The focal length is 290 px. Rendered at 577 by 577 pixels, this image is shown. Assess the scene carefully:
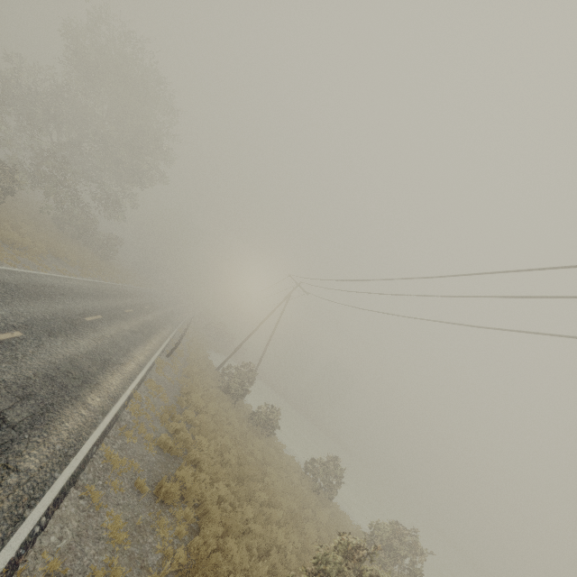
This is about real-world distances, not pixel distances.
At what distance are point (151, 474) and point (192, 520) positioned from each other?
1664 mm

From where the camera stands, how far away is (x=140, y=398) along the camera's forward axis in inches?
444

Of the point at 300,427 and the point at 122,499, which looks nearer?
the point at 122,499

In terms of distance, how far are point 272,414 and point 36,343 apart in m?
15.3

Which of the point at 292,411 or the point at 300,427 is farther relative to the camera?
the point at 292,411

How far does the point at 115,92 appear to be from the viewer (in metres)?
27.3

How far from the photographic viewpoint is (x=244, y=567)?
7.73m

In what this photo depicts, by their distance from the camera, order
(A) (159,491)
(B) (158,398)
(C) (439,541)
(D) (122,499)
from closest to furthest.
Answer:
(D) (122,499) → (A) (159,491) → (B) (158,398) → (C) (439,541)

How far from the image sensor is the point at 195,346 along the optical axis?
30078mm

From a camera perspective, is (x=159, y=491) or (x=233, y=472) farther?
(x=233, y=472)

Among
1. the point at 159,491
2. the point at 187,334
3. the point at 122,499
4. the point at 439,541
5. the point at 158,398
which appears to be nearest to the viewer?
the point at 122,499

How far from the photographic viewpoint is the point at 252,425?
19500mm

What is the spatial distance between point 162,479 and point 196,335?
32.4 meters

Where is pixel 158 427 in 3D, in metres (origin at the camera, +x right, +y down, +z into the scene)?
(-4.81, 5.14, 10.65)

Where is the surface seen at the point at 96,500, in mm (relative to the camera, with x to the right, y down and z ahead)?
(-4028, 4464, 6066)

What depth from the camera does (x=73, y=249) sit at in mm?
25703

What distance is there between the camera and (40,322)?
10.2 m

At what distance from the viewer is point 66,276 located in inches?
708
